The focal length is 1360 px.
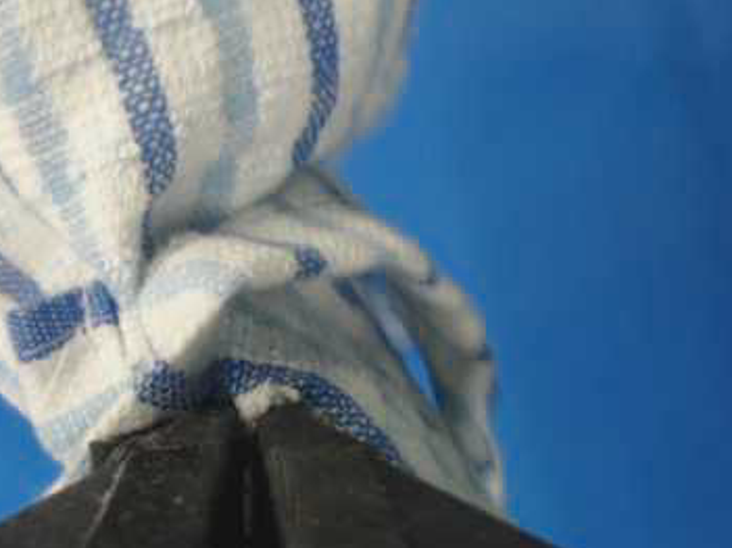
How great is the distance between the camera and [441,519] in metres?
0.106

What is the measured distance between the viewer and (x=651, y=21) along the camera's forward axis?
0.481 meters

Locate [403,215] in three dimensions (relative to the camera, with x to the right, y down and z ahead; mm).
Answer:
(12, -19, 451)

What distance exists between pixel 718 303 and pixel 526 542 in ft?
1.151

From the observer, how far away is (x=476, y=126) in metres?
0.465

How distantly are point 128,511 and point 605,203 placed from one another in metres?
0.362

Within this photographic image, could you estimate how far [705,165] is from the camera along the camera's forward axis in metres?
0.459

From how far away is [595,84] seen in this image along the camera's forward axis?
0.472 metres

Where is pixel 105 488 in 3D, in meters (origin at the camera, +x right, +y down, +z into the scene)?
(-0.023, 0.019, 0.117)

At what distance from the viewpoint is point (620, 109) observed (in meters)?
0.468

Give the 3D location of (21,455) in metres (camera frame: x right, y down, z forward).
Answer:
(-0.107, 0.056, 0.412)

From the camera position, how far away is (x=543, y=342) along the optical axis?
0.432 metres

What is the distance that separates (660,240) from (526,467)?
0.090m

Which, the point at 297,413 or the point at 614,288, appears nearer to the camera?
the point at 297,413

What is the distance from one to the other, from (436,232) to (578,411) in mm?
75

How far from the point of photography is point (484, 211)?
0.452 metres

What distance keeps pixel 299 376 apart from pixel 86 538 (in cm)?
3.8

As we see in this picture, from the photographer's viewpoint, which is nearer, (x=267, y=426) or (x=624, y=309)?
(x=267, y=426)

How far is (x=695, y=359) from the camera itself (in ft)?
1.409
